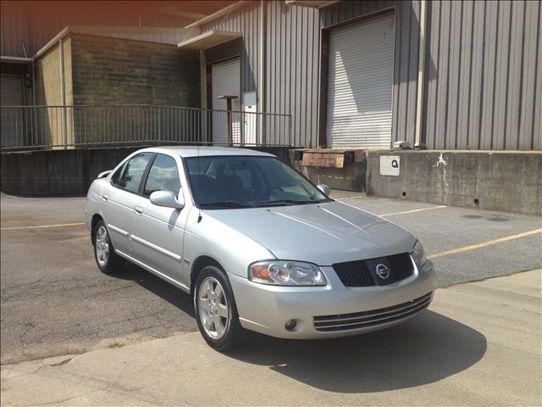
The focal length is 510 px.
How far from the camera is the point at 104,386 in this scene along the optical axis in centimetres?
332

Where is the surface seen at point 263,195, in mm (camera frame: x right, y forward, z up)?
(-69, 4887, 77)

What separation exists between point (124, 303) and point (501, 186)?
793cm

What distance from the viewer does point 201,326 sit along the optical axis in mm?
4074

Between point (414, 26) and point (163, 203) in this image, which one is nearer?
point (163, 203)

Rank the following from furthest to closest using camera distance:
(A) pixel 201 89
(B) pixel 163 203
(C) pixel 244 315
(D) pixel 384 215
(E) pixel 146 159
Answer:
(A) pixel 201 89 → (D) pixel 384 215 → (E) pixel 146 159 → (B) pixel 163 203 → (C) pixel 244 315

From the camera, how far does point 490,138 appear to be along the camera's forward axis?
10992 millimetres

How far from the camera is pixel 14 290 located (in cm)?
515

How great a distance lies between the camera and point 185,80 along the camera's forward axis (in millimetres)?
20734

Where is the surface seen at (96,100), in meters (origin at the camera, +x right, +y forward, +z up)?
(-6.22, 18.14, 3.66)

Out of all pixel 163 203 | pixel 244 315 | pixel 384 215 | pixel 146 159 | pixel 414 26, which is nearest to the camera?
pixel 244 315

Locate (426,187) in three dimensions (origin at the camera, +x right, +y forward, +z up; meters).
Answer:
(3.53, 11.59, 0.36)

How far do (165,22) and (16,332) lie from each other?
3370 millimetres

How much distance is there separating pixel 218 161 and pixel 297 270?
75.4 inches

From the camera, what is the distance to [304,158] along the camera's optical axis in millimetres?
15945

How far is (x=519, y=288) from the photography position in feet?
18.4

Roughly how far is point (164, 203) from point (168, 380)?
159 cm

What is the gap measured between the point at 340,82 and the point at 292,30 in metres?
2.72

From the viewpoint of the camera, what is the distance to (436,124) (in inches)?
481

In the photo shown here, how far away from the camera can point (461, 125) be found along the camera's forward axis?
11586mm

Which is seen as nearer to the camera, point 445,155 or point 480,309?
point 480,309

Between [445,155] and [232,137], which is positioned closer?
[445,155]

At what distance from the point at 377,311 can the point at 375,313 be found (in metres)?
0.02
